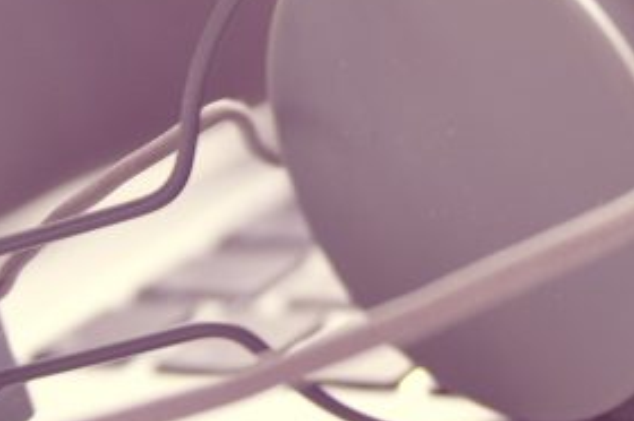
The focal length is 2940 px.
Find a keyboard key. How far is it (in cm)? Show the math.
Position in the image: (236, 351)
Endpoints: (159, 370), (318, 318)
Size in the image = sqrt((318 - 159)^2 + (370 - 318)^2) = 167 px
Real size: about 2.1 cm
Depth = focal length * real size / size in the image = 2940 * 2.1 / 167 = 37.0 cm
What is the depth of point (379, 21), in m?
0.319
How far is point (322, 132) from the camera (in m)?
0.329
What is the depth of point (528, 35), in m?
0.309
